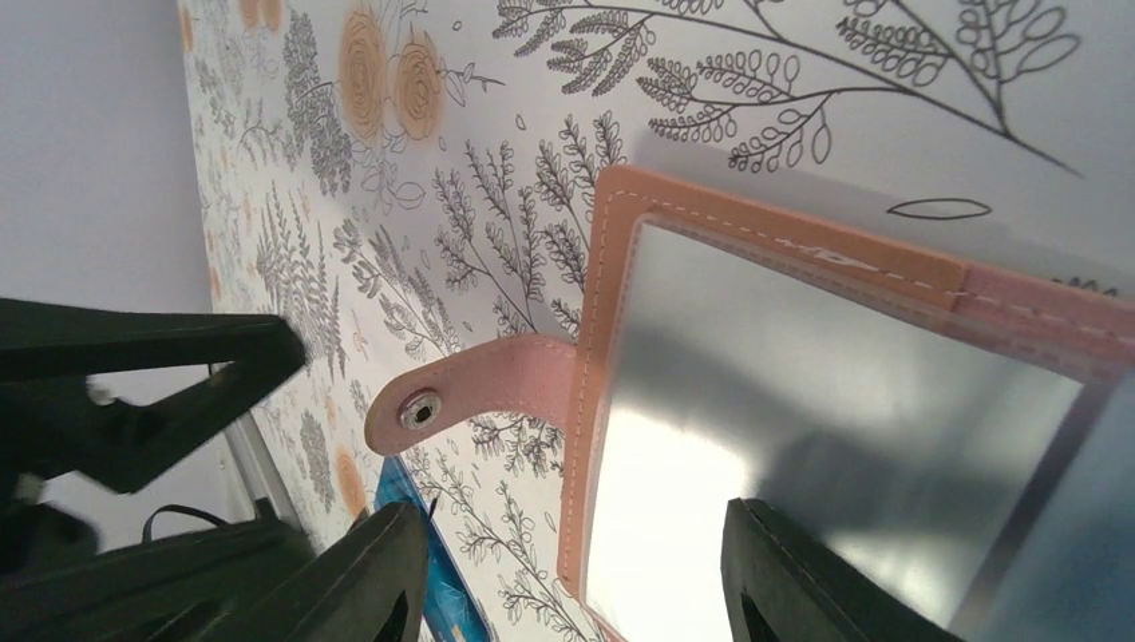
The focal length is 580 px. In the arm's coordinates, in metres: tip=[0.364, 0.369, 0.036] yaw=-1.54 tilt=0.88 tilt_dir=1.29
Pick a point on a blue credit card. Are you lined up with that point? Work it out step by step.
Blue credit card: at (451, 611)
Going straight down, the gripper lands at: (660, 492)
Gap right in the image ≈ -0.106 m
Gap up in the image ≈ -0.093 m
Image right, in the arm's axes = (cos(yaw), sin(yaw)) = (cos(-1.54), sin(-1.54)) = (0.031, -1.000)
Image up, in the arm's axes = (-sin(yaw), cos(yaw)) = (1.000, 0.031)
Move = gap right × image right + gap up × image up = -0.106 × (0.031, -1.000) + (-0.093) × (1.000, 0.031) = (-0.096, 0.103) m
Target = tip + move = (0.364, 0.369) + (-0.096, 0.103) = (0.268, 0.472) m
Distance to move = √((-0.096)² + 0.103²) = 0.141 m
Lined up (within 0.02 m)? 0.141 ≥ 0.02, so no
